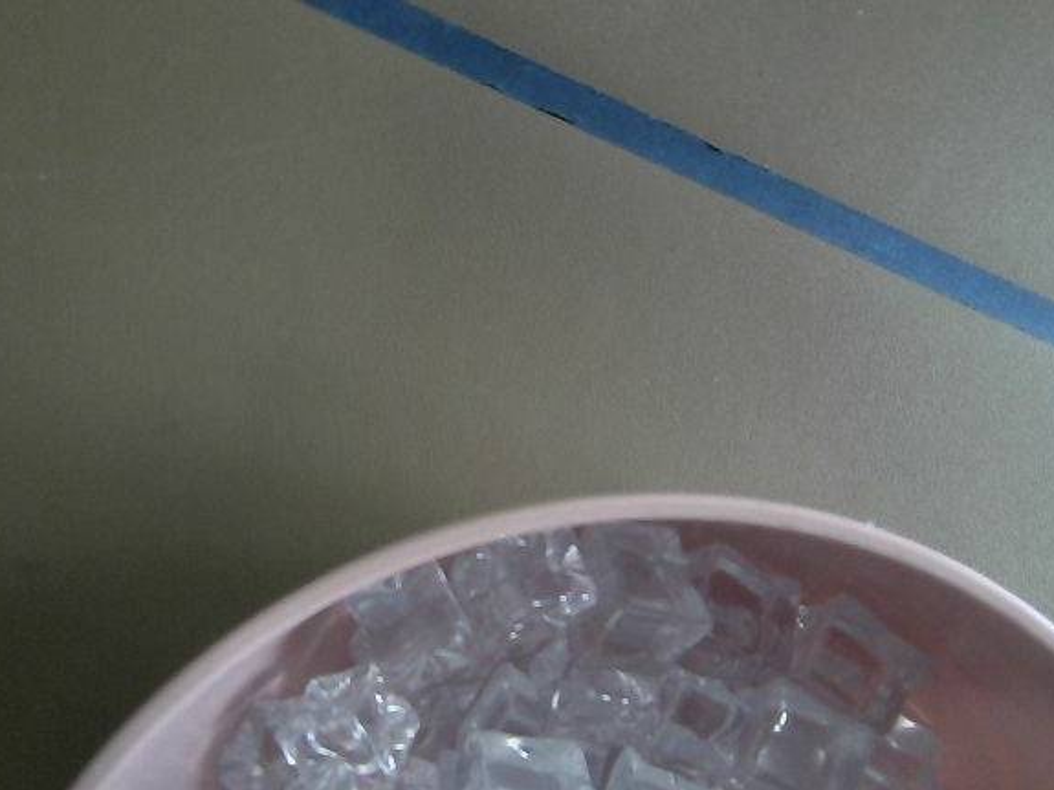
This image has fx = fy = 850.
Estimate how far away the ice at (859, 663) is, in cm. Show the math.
Physical span ≈ 2.7 cm
Edges: (802, 623), (905, 696)
Apparent span = √((905 − 802)² + (696 − 623)²) = 126 px
Distance from the camera = focal length × physical span / apparent span = 850 × 2.7 / 126 = 18.2 cm
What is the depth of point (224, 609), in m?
0.213
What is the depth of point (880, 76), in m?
0.213
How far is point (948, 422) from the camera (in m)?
0.225
